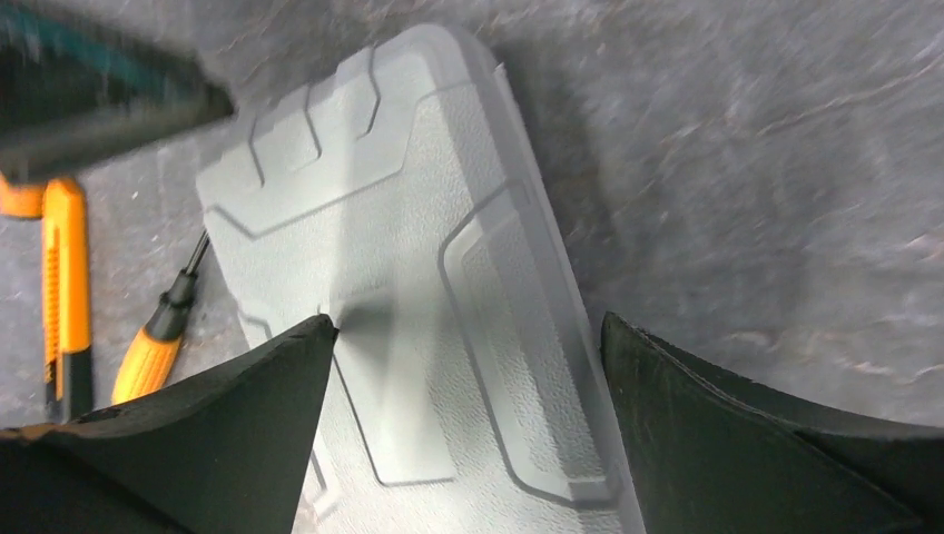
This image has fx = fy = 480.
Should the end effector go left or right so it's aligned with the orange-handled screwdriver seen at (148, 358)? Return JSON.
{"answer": "left"}

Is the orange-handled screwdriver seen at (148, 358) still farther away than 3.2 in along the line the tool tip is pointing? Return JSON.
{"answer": false}

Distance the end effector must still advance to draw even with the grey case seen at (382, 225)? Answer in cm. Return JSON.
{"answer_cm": 1.8}

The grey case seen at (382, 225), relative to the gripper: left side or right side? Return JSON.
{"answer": "left"}

